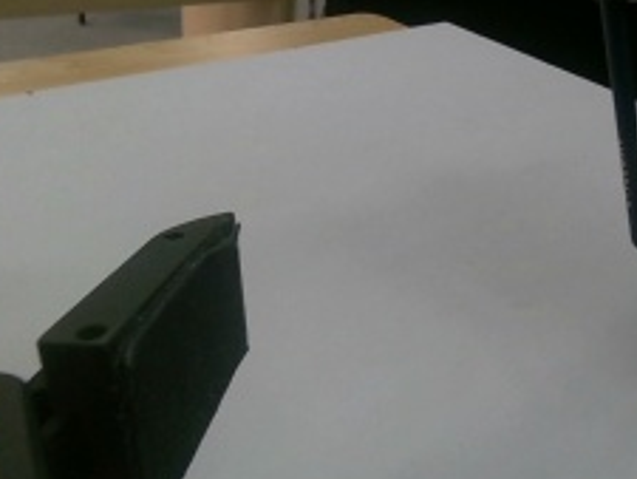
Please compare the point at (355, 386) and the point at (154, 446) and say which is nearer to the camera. point at (154, 446)
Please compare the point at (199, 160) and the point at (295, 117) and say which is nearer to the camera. point at (199, 160)
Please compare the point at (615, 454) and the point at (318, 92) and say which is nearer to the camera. point at (615, 454)
